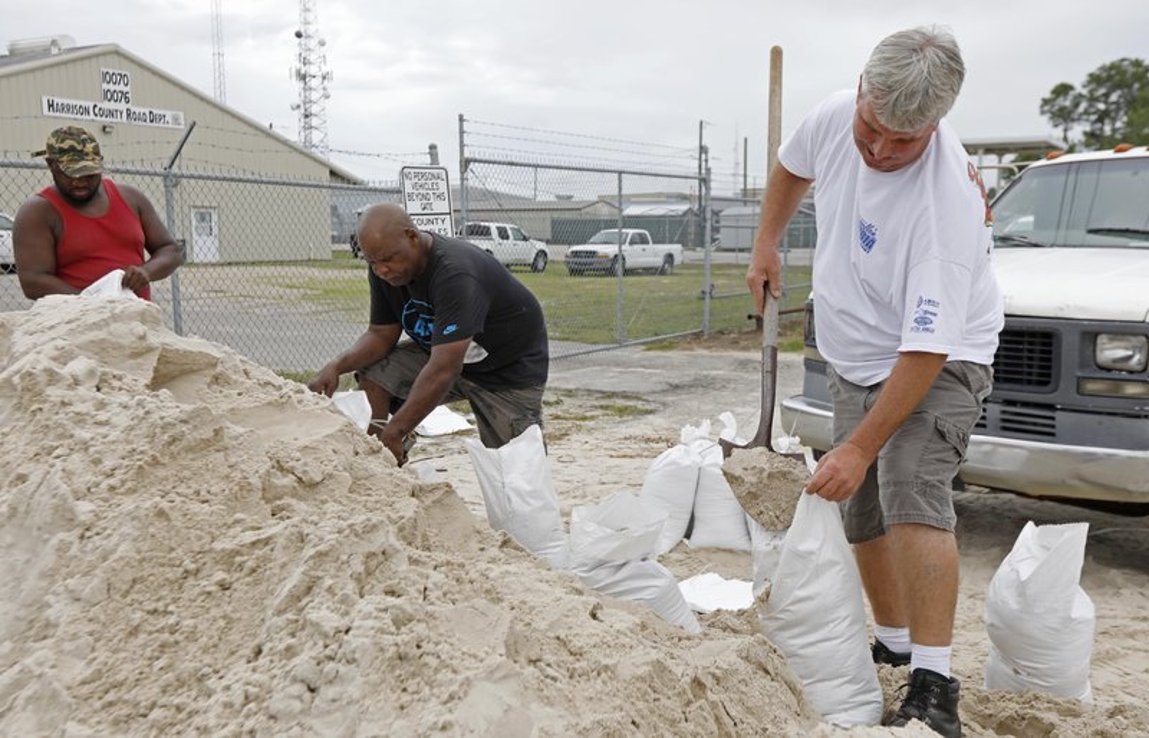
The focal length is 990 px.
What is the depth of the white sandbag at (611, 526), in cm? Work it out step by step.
Opposite edges: (568, 531), (662, 531)
True size ≈ 28.8 cm
Size in the image = 662 - 568 = 94 px
Distance from the camera = focal length * true size / size in the image = 990 * 28.8 / 94 = 303.3 cm
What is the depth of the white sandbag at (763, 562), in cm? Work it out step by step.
Opposite edges: (749, 516), (757, 600)
True size ≈ 27.8 cm
Size in the image = sqrt((757 - 749)^2 + (600 - 516)^2) = 84 px
Distance from the camera = focal length * true size / size in the image = 990 * 27.8 / 84 = 327.6 cm
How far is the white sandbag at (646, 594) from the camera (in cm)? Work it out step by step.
Opposite edges: (575, 571), (700, 625)
True size ≈ 41.5 cm
Size in the image = sqrt((700 - 575)^2 + (625 - 571)^2) = 136 px
Distance from the camera = focal length * true size / size in the image = 990 * 41.5 / 136 = 302.1 cm
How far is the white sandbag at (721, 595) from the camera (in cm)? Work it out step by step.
Opposite edges: (679, 590), (752, 584)
True size ≈ 29.5 cm
Size in the image = sqrt((752 - 679)^2 + (590 - 584)^2) = 73 px
Distance from the camera = focal length * true size / size in the image = 990 * 29.5 / 73 = 400.1 cm
